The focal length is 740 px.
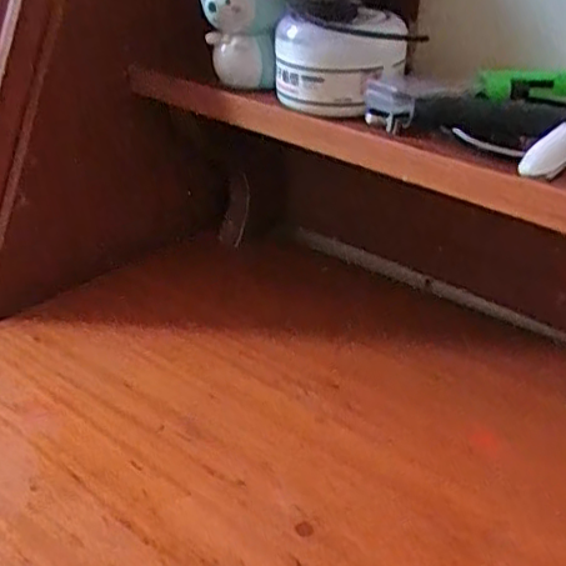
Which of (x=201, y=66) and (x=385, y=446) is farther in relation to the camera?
(x=201, y=66)

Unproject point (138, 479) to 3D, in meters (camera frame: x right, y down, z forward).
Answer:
(-0.090, 0.122, 0.458)

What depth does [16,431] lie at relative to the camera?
49.7 cm

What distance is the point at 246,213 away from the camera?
28.42 inches

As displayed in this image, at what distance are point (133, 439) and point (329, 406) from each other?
0.137 meters

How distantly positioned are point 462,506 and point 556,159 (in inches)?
8.39

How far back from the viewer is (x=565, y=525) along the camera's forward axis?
433 millimetres

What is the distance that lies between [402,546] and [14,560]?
0.217m

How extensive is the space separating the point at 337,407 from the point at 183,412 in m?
0.108

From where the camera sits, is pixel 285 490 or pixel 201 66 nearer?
pixel 285 490

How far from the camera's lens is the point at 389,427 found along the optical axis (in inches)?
20.08

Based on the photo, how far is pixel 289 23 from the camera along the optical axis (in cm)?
52.4

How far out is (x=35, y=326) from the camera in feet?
1.972

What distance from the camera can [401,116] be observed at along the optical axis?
47.5 cm

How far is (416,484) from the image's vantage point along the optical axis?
466 mm

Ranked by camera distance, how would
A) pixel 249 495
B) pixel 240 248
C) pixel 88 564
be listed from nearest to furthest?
pixel 88 564, pixel 249 495, pixel 240 248

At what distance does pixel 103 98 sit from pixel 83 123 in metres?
0.060

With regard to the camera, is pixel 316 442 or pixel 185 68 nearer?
pixel 316 442

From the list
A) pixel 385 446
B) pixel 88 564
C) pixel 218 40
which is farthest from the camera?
pixel 218 40

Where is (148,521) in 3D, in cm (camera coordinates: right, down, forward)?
(-7.9, 14.0, 43.1)

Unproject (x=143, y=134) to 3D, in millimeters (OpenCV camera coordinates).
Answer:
(-107, -114, 568)

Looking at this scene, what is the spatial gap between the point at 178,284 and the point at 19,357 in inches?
8.37

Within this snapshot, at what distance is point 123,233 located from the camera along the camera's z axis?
70.9 cm
